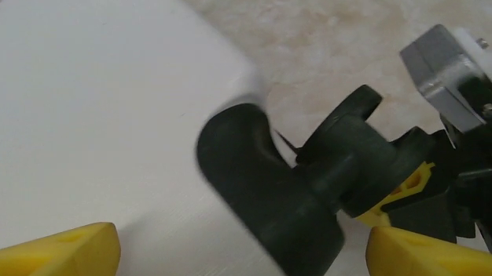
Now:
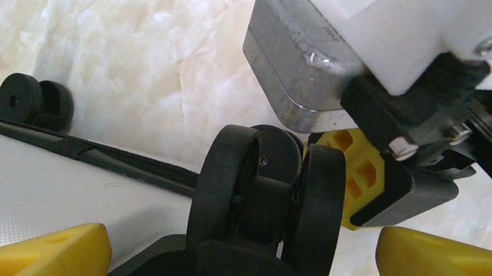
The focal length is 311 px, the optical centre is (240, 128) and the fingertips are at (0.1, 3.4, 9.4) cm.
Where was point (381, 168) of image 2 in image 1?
[426, 177]
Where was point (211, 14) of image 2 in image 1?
[318, 69]
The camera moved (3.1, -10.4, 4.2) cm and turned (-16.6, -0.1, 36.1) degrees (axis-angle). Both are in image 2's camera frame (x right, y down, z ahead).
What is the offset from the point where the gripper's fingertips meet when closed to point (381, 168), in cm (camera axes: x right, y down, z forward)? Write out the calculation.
In image 1: (426, 177)
Lens distortion: small
With the camera's turn undone = (426, 177) rotated by (16.6, 0.1, -36.1) degrees = (401, -34)
Shift in y = -34 - 168 = -202 px
Pixels from centre = -34 - 128 = -162 px
Depth = (focal length * move down - pixels from centre * move ahead) / shift = (311 * (-10.4) - (-162) * 4.2) / (-202) = (-3234.4 - (-680.4)) / (-202) = -2554 / (-202) = 12.6 cm
Right of the camera = (x - centre x) * depth / focal length = (381 - 240) * 12.6 / 311 = 5.7 cm
Down from the camera = (y - centre y) * depth / focal length = (168 - 128) * 12.6 / 311 = 1.6 cm
From the fingertips = (right, down, depth) - fingertips = (5.7, 1.6, 12.6) - (0.1, 3.4, 9.4) = (5.6, -1.8, 3.2) cm
Would closing now pinch that exact spot? no
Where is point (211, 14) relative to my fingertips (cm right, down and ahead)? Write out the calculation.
In image 1: (318, 69)
Lens distortion: small
With the camera's turn undone = (318, 69) rotated by (16.6, 0.1, -36.1) degrees = (242, -68)
Shift in y = -68 - 14 = -82 px
Pixels from centre = -68 - 128 = -196 px
Depth = (focal length * move down - pixels from centre * move ahead) / shift = (311 * (-10.4) - (-196) * 4.2) / (-82) = (-3234.4 - (-823.2)) / (-82) = -2411.2 / (-82) = 29.4 cm
Right of the camera = (x - centre x) * depth / focal length = (211 - 240) * 29.4 / 311 = -2.7 cm
Down from the camera = (y - centre y) * depth / focal length = (14 - 128) * 29.4 / 311 = -10.8 cm
From the fingertips = (right, down, depth) - fingertips = (-2.7, -10.8, 29.4) - (0.1, 3.4, 9.4) = (-2.8, -14.2, 20.0) cm
Would closing now pinch that exact spot? no
